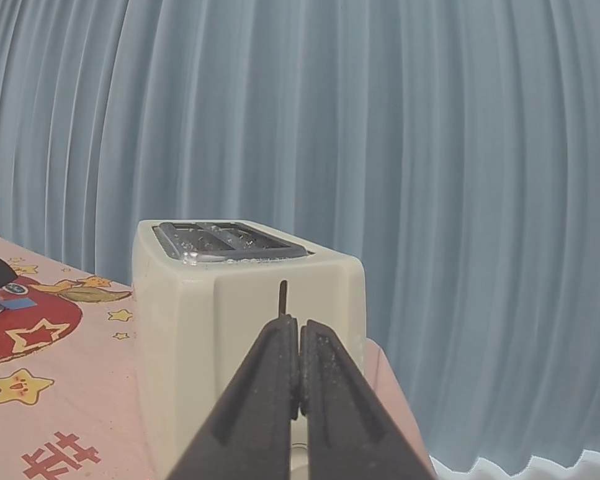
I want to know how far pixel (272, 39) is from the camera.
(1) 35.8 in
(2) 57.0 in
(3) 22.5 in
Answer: 1
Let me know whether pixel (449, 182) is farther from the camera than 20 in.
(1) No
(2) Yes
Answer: 2
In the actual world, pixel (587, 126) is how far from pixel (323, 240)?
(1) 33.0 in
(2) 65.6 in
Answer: 1
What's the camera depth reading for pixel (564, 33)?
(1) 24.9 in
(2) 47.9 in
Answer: 1
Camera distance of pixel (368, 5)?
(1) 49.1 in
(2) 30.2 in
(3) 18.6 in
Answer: 2
